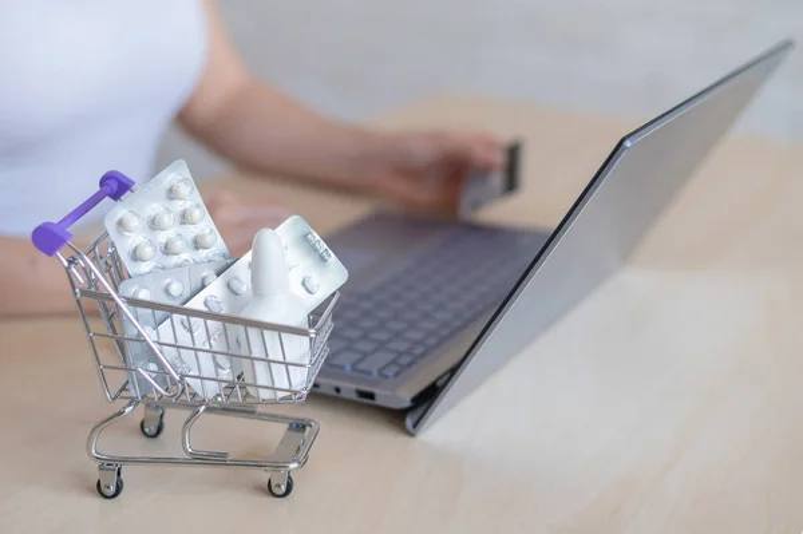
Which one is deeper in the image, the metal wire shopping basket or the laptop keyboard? The laptop keyboard.
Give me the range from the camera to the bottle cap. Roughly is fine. 24 inches.
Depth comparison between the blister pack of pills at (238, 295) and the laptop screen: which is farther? The laptop screen.
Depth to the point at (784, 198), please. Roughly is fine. 40 inches.
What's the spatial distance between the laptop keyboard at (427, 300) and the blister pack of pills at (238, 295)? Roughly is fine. 9 inches.
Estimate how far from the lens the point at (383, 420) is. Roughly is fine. 29 inches.
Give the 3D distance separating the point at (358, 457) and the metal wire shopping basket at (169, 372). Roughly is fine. 4 inches.
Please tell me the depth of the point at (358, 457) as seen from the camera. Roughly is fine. 27 inches.
